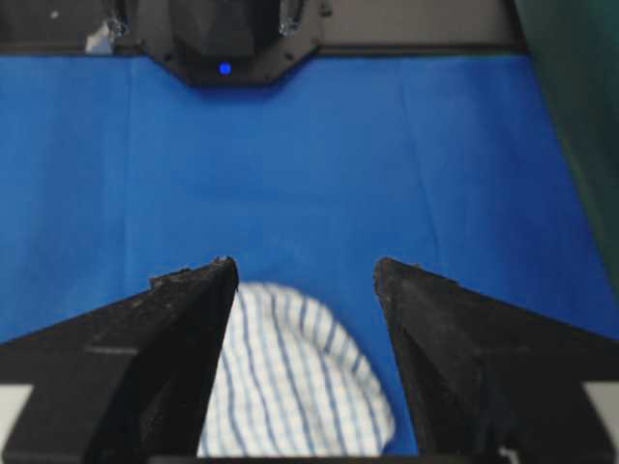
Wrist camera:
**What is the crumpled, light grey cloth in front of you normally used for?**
Wiping or drying things

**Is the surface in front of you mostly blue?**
Yes, the surface is mostly blue.

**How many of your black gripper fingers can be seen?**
Two of my black gripper fingers can be seen.

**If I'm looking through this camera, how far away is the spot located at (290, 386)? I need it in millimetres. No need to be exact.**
roughly 445 mm

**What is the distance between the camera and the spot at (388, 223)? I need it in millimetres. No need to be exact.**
roughly 532 mm

